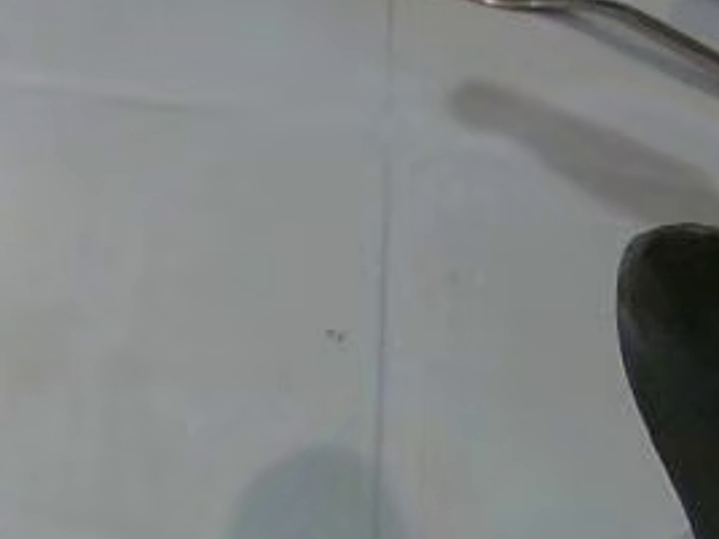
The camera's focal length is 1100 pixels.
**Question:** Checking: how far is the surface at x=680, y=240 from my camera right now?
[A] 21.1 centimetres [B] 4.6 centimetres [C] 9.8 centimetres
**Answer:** C

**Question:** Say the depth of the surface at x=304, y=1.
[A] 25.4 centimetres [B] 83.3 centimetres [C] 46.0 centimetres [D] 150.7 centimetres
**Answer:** A

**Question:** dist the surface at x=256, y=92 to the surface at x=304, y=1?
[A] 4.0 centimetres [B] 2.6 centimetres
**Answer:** A

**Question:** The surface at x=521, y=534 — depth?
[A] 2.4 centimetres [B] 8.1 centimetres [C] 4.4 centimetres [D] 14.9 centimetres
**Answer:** D

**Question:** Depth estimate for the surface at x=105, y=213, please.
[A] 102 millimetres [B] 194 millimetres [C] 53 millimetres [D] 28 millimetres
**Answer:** B

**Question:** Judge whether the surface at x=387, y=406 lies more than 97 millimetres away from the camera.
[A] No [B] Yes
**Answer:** B

